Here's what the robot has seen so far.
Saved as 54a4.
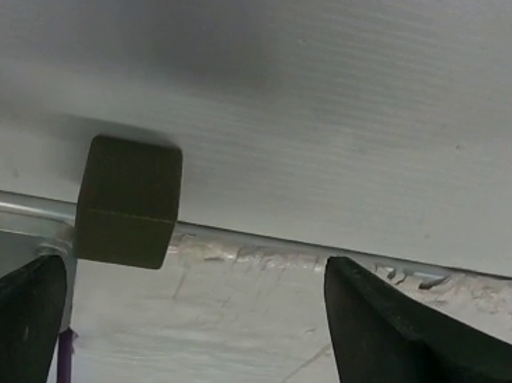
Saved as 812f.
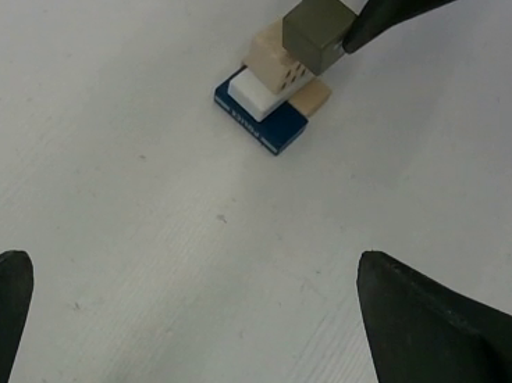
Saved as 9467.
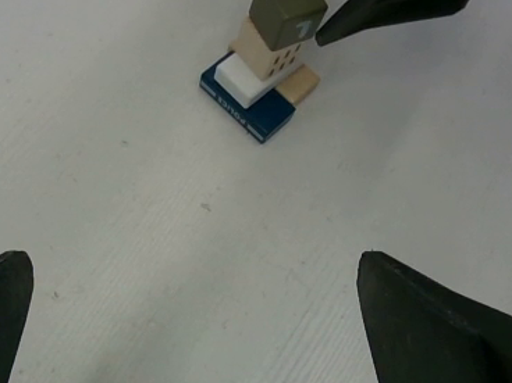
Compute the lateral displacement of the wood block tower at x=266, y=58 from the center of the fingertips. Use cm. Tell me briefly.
That's 3.8 cm right.
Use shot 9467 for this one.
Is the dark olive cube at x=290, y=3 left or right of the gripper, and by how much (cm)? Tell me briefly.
4.8 cm right.
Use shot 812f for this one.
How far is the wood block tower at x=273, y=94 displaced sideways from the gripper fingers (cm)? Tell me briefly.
About 4.5 cm right.
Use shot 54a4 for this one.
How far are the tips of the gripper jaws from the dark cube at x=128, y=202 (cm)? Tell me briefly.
Roughly 3.2 cm.
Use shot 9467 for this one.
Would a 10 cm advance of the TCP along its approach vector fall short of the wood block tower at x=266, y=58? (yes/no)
Yes.
